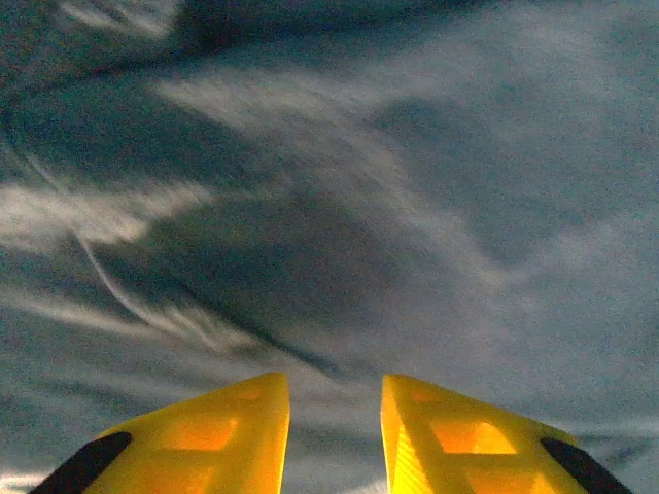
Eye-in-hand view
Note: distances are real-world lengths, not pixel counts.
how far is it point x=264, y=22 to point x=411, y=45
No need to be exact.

Roughly 0.03 m in a straight line.

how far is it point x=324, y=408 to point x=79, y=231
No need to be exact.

Roughly 0.09 m in a straight line.

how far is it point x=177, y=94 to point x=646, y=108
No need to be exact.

Roughly 0.10 m in a straight line.

